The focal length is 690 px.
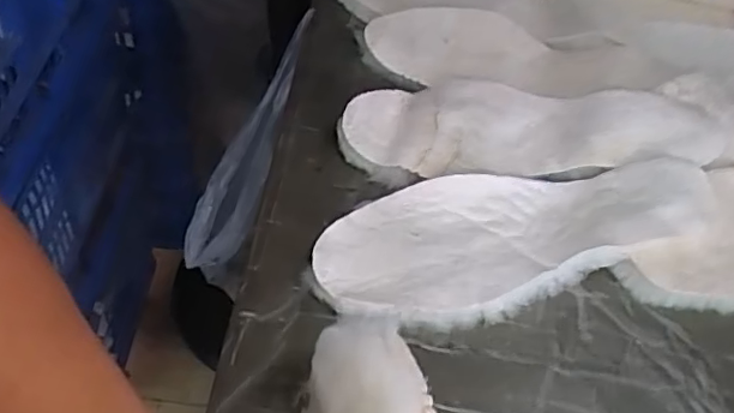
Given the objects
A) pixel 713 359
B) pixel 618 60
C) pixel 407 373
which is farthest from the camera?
pixel 618 60

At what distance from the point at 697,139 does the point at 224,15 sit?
638mm

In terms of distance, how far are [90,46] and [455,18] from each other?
452 mm

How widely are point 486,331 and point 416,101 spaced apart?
0.189m

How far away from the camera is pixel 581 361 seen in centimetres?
42.1

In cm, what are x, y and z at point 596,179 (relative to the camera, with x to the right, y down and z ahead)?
(16.6, -1.9, 49.7)

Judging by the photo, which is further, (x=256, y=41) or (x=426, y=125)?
(x=256, y=41)

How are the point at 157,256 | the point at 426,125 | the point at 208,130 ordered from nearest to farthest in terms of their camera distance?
the point at 426,125, the point at 208,130, the point at 157,256

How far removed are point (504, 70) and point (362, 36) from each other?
4.85 inches

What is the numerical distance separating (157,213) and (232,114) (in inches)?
11.43

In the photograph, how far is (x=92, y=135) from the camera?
86.5 centimetres

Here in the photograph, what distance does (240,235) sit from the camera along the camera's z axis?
0.665 meters

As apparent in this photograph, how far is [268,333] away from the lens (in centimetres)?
39.5

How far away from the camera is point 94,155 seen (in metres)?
0.888

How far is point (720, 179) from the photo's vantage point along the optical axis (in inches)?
19.65

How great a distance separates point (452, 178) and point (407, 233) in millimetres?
57

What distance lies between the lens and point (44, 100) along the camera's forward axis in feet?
2.248

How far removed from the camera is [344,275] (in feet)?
1.342

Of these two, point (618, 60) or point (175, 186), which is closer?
point (618, 60)

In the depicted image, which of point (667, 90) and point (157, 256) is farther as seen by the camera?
point (157, 256)

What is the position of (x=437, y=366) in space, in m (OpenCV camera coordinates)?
(0.041, 0.093, 0.398)

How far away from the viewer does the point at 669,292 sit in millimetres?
457

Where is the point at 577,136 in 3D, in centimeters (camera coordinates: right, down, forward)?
(15.6, -5.2, 50.9)
